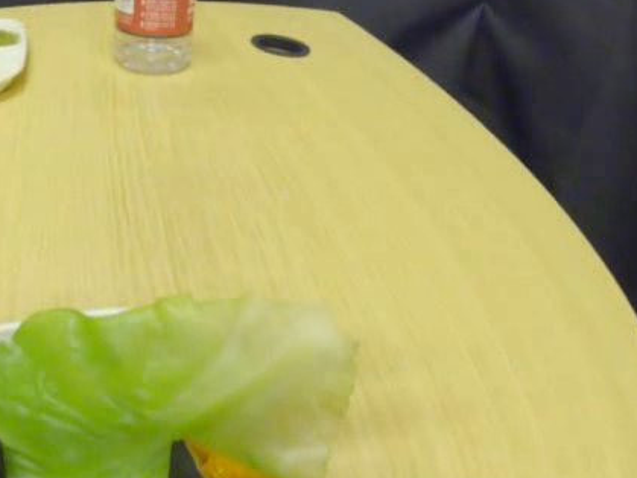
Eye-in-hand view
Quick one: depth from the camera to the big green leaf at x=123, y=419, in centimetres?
14.1 cm from the camera.
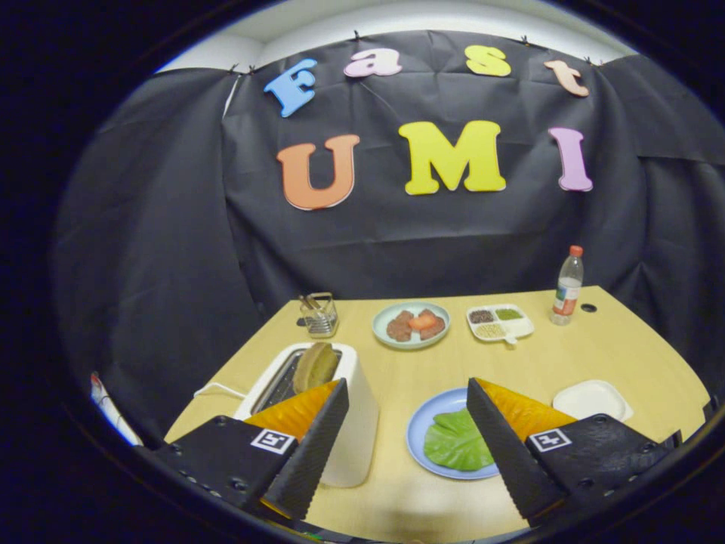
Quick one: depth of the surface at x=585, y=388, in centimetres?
24.6 cm from the camera.
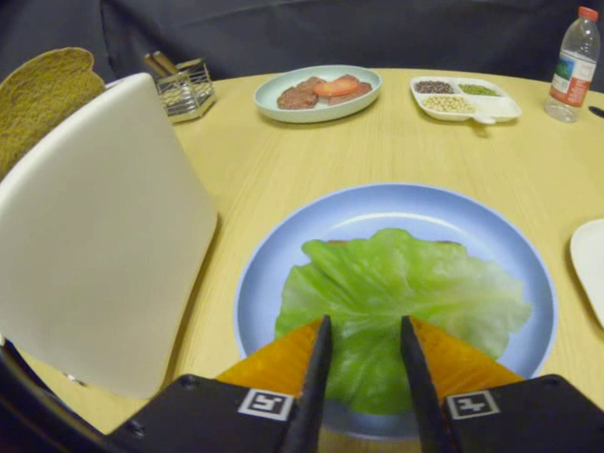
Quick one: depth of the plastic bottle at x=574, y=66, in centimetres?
20.9 cm from the camera.
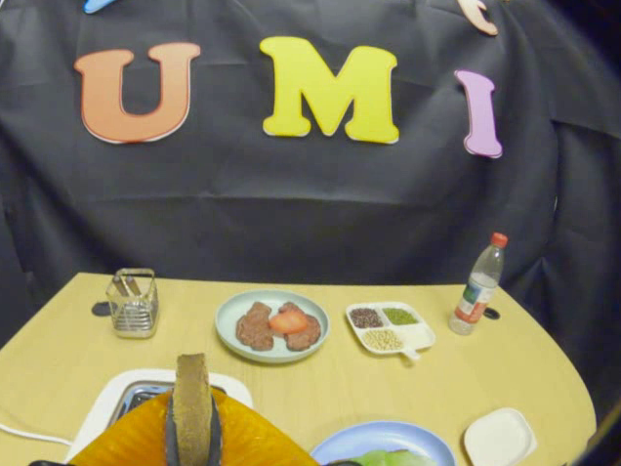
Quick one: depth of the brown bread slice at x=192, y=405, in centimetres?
9.7 cm from the camera.
